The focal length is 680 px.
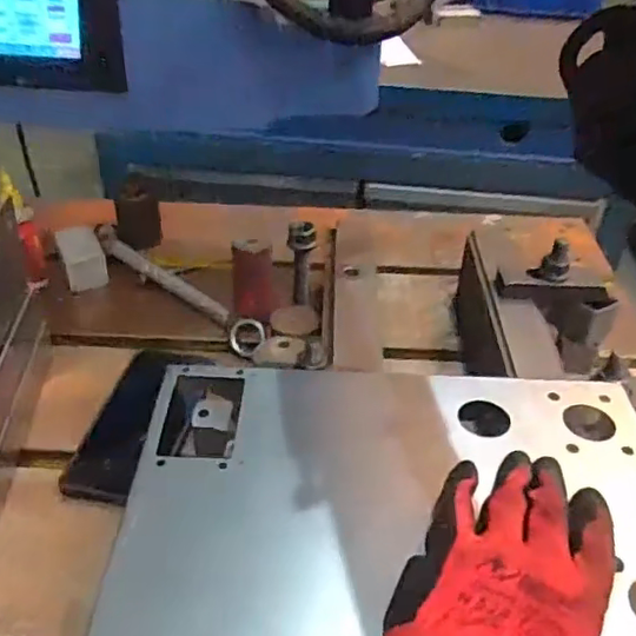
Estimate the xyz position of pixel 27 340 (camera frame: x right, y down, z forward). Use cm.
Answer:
(-23.9, 1.9, 56.1)

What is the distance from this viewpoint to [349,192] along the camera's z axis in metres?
1.313

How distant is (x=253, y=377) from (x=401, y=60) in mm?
1028

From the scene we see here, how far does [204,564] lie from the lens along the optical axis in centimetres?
33.7

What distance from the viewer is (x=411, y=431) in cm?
41.4

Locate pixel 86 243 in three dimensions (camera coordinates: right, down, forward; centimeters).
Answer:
(-25.6, -8.3, 75.4)

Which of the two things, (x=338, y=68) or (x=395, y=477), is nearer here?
(x=395, y=477)

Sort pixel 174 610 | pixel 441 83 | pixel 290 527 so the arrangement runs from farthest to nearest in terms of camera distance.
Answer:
pixel 441 83
pixel 290 527
pixel 174 610

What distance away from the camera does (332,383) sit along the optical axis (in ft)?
1.450

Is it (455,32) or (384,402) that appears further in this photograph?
(455,32)

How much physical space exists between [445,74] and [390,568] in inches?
42.73

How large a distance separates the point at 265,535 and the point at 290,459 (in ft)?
0.166

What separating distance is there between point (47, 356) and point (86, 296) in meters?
0.115

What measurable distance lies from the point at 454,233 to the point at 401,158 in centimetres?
46.1

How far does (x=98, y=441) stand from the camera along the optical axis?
553 millimetres

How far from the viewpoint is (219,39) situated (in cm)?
68.5

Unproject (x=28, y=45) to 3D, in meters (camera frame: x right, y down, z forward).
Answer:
(-0.285, -0.269, 0.673)

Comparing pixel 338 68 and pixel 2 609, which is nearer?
pixel 2 609

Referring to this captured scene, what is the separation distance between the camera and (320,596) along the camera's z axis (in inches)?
12.94

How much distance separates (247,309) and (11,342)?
8.56 inches

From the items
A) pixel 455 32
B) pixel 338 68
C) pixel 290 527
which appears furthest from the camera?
pixel 455 32

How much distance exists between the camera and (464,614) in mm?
285

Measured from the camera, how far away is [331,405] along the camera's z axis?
425 mm
